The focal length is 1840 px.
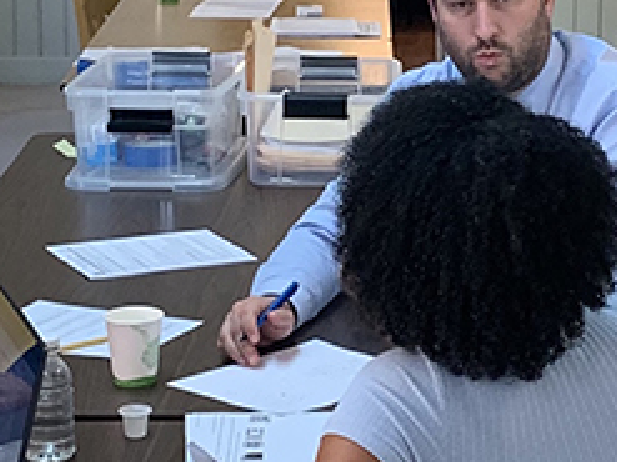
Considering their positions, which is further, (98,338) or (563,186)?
(98,338)

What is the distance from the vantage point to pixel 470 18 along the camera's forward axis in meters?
2.74

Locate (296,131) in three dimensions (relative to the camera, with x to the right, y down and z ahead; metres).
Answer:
(-0.02, -0.19, 3.57)

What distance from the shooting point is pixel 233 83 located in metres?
3.70

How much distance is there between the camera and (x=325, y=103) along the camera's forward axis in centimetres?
360

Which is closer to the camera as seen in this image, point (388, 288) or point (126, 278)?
point (388, 288)

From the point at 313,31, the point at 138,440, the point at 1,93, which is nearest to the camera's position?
the point at 138,440

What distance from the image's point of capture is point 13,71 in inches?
324

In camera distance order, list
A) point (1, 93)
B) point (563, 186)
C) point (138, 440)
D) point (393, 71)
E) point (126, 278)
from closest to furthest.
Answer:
point (563, 186) → point (138, 440) → point (126, 278) → point (393, 71) → point (1, 93)

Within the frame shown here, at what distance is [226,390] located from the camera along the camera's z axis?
2479 millimetres

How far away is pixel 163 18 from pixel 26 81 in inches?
120

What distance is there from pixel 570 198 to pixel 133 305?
1.25m

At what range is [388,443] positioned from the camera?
1652mm

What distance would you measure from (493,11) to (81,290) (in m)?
0.79

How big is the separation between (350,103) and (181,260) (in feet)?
2.21

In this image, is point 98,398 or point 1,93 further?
point 1,93

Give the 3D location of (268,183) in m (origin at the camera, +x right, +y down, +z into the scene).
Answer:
(-0.08, -0.09, 3.57)

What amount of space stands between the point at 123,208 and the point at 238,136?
1.47 feet

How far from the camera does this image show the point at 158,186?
140 inches

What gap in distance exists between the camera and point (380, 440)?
1653 millimetres

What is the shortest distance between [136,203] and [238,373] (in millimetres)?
966

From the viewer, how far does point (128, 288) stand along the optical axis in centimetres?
294

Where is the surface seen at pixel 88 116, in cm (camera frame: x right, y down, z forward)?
(-43, -22, 356)
